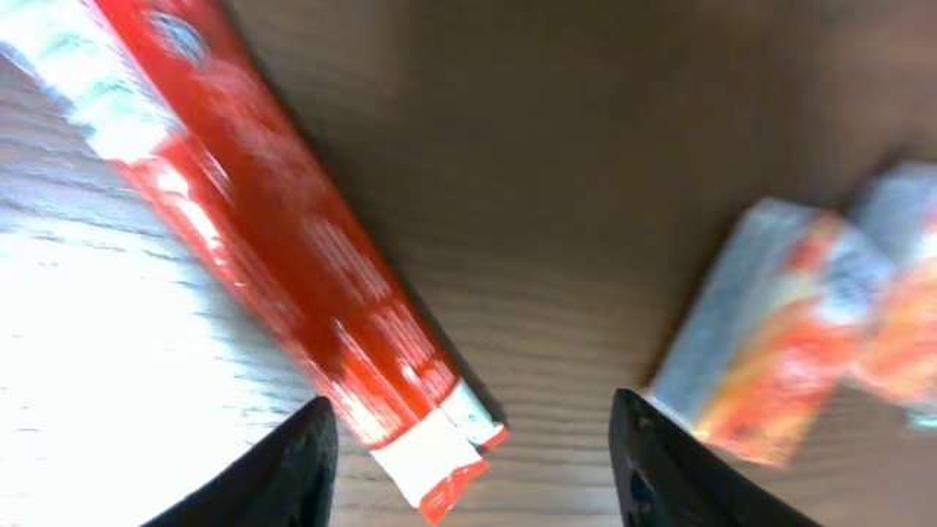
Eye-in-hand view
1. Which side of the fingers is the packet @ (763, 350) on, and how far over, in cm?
right by 8.9 cm
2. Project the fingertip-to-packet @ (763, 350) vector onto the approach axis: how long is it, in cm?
4.6 cm
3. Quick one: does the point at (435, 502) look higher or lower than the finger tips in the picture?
lower
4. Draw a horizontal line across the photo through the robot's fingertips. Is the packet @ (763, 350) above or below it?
above
